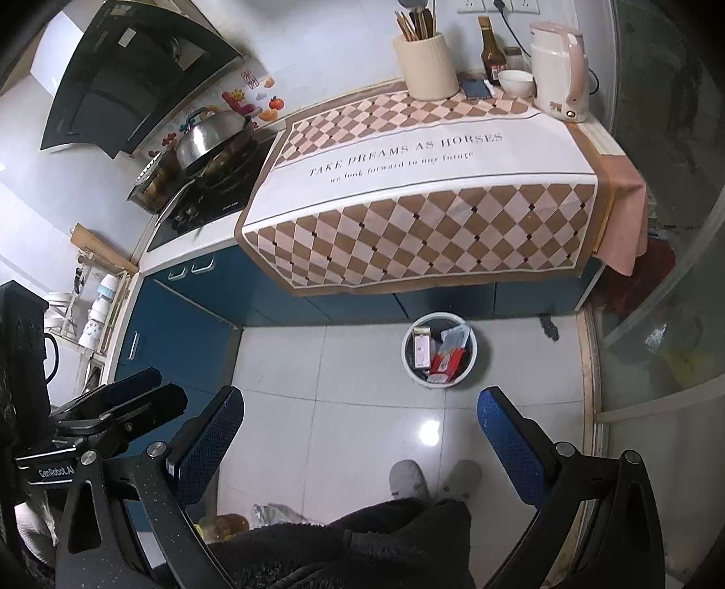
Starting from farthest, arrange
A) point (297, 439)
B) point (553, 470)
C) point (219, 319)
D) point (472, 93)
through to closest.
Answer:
point (219, 319) > point (297, 439) > point (472, 93) > point (553, 470)

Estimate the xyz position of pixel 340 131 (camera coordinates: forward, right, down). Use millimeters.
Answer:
(758, -67, -500)

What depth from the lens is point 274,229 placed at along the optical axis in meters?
0.662

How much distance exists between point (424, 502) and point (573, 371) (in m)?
0.777

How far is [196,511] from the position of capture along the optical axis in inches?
38.60

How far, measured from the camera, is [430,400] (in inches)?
41.56

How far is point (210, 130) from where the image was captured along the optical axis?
27.27 inches

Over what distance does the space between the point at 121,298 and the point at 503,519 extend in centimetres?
184.7

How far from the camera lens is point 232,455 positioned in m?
1.248

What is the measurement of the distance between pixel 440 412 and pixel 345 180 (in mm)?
902

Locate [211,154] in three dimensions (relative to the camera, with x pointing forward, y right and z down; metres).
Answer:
(0.711, -0.466, -0.441)

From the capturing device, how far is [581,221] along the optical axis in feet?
1.533

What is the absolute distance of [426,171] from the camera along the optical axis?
53.3 centimetres

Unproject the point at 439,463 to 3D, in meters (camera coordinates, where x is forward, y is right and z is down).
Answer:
(0.915, 0.297, 0.645)

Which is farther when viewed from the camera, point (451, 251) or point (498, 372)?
point (498, 372)

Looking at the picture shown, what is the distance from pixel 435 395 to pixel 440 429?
0.142 metres

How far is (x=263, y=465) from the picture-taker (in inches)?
45.80

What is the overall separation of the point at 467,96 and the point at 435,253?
0.499 meters

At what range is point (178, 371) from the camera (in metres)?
1.127

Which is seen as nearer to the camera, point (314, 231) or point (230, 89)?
point (314, 231)

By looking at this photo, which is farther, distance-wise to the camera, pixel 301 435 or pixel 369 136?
pixel 301 435

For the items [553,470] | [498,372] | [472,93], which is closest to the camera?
[553,470]

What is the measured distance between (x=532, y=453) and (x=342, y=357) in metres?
1.255
